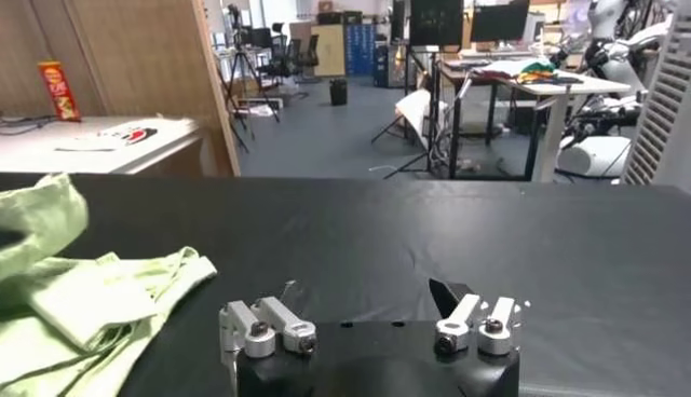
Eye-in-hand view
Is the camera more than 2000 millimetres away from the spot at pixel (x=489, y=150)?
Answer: yep
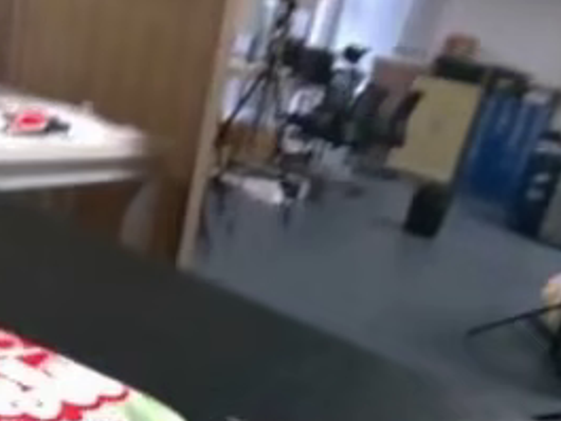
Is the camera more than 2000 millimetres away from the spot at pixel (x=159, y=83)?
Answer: nope
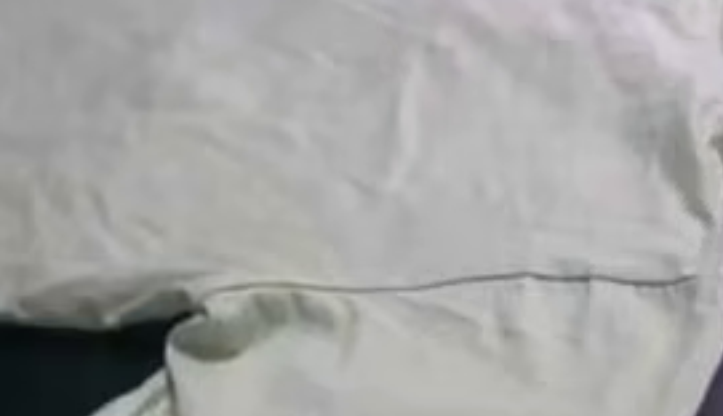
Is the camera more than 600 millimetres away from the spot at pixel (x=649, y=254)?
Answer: nope
